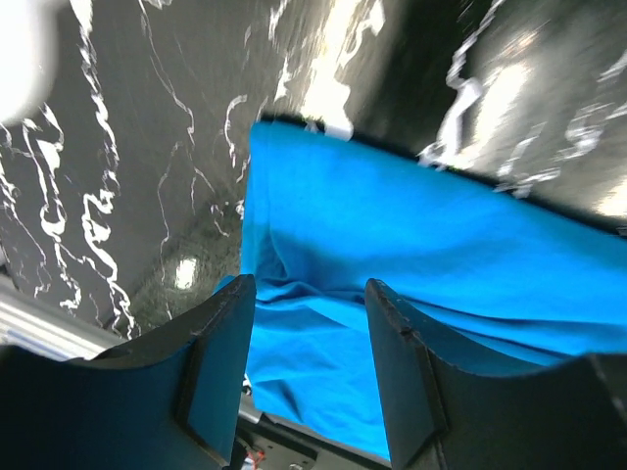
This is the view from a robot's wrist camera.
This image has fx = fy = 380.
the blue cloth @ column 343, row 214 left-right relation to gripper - Right.
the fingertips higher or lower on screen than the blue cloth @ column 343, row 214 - Lower.
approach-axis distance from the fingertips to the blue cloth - 55 mm.
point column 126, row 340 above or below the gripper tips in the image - Below.
